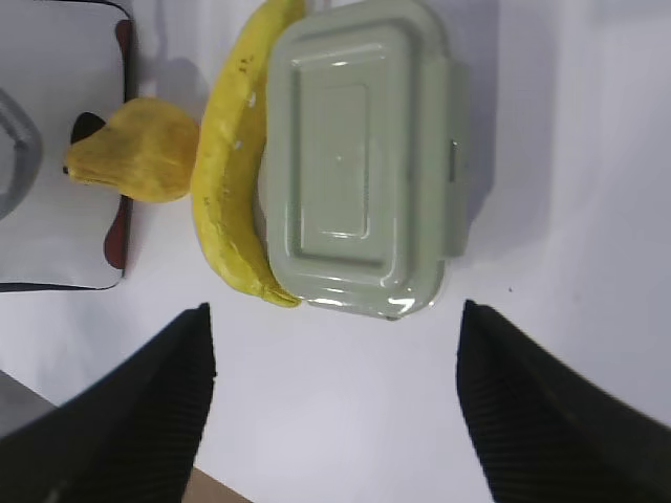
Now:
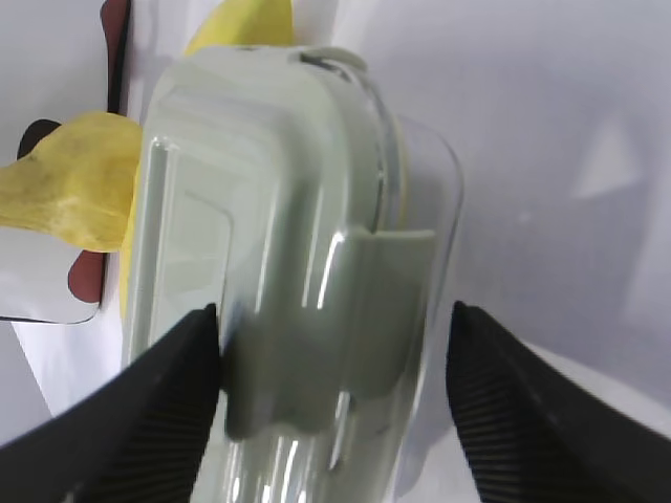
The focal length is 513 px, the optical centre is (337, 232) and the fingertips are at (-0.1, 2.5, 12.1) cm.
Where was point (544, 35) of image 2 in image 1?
out of view
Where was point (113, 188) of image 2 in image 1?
[174, 143]
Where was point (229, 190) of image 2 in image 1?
[359, 72]
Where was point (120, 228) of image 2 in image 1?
[177, 176]
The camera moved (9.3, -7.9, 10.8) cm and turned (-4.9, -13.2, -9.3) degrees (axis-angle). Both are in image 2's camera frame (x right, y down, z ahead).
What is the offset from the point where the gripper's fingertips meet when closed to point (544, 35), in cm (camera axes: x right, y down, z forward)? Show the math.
Same point in image 1: out of view, so can't triangulate
Depth ~ 12.5 cm
Right of the camera = (x - centre x) * depth / focal length = (544 - 337) * 12.5 / 513 = 5.0 cm
Down from the camera = (y - centre y) * depth / focal length = (35 - 232) * 12.5 / 513 = -4.8 cm
Offset = (right, down, depth) - fingertips = (5.0, -4.8, 12.5) - (-0.1, 2.5, 12.1) = (5.1, -7.3, 0.4) cm
If I closed now, would that point be between the fingertips? no
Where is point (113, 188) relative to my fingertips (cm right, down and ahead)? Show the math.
Same point in image 1: (174, 143)
Lens distortion: small
Without the rotation = (174, 143) rotated by (4.9, 13.2, 9.3) degrees = (314, 86)
Disparity in x = 314 - 113 = 201 px
Pixels from centre = 314 - 337 = -23 px
Depth = (focal length * move right - pixels from centre * move ahead) / disparity = (513 * 9.3 - (-23) * 10.8) / 201 = (4770.9 - (-248.4)) / 201 = 5019.3 / 201 = 25.0 cm
Right of the camera = (x - centre x) * depth / focal length = (113 - 337) * 25.0 / 513 = -10.9 cm
Down from the camera = (y - centre y) * depth / focal length = (188 - 232) * 25.0 / 513 = -2.1 cm
Offset = (right, down, depth) - fingertips = (-10.9, -2.1, 25.0) - (-0.1, 2.5, 12.1) = (-10.8, -4.6, 12.9) cm
If I closed now, would that point be between the fingertips? no
